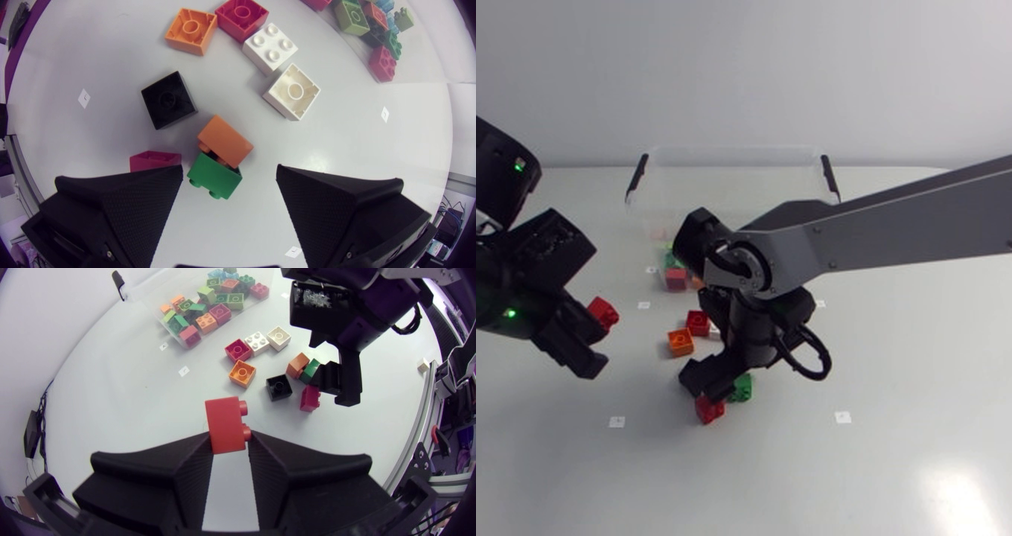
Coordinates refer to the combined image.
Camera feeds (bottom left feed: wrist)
Query: Longest visible extent of the red brick at column 226, row 424 (mm)?
Result: 31 millimeters
Query: How wide must the gripper open to fit around the red brick at column 226, row 424 (mm)?
Result: 19 millimeters
Query: Depth to the red brick at column 226, row 424, please. Report lengths in mm.
Result: 91 millimeters
